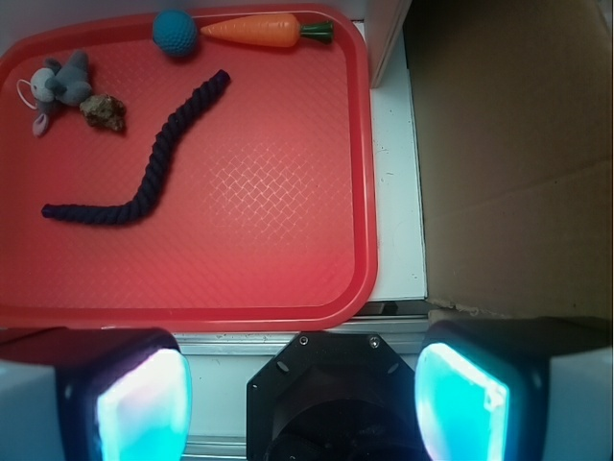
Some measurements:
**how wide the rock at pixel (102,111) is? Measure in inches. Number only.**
1.5

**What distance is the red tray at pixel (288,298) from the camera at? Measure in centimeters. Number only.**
28.1

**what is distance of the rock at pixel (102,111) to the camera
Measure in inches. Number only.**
10.9

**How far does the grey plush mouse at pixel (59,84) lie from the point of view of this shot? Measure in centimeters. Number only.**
27.8

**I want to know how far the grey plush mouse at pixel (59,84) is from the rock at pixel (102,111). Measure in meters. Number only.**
0.056

